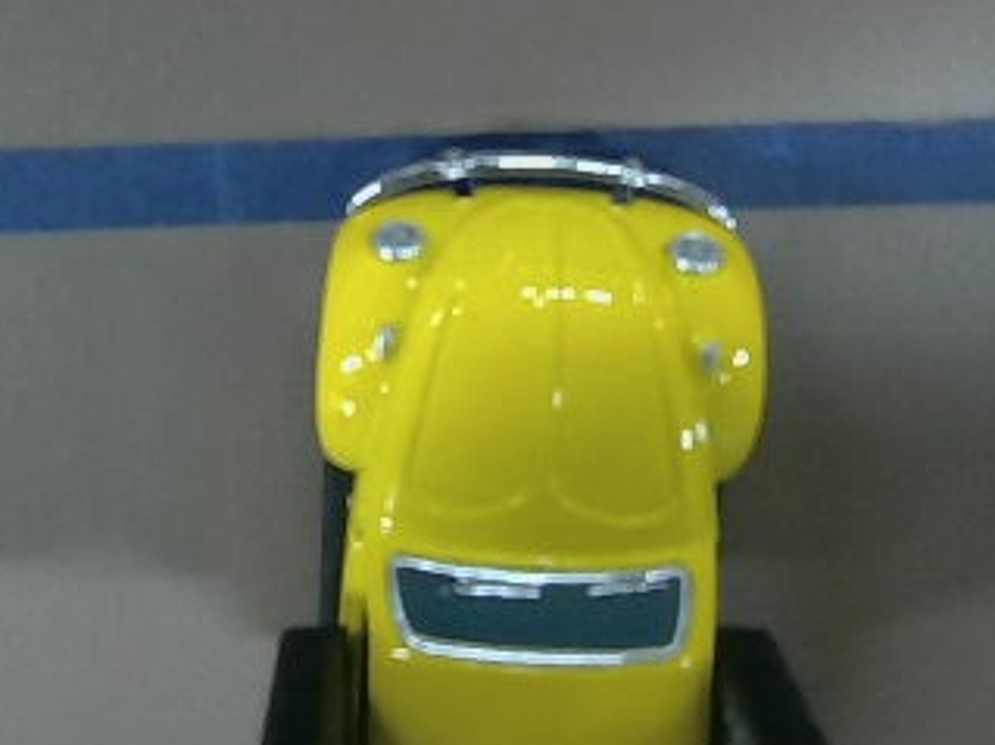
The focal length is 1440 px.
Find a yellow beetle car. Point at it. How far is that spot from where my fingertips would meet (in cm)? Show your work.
Where the fingertips would meet: pixel (522, 716), depth ≈ 16.0 cm
Yellow beetle car: pixel (544, 319), depth ≈ 14.3 cm
Forward = object depth - fingertip depth = 14.3 - 16.0 = -1.7 cm
Right of the fingertips ≈ 0.1 cm
Down from the fingertips ≈ -4.6 cm
Distance = sqrt(forward^2 + right^2 + down^2) = sqrt((-1.7)^2 + 0.1^2 + (-4.6)^2) = 4.9 cm
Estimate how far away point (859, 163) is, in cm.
16.9
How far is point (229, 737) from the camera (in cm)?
18.0
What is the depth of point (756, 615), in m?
0.178
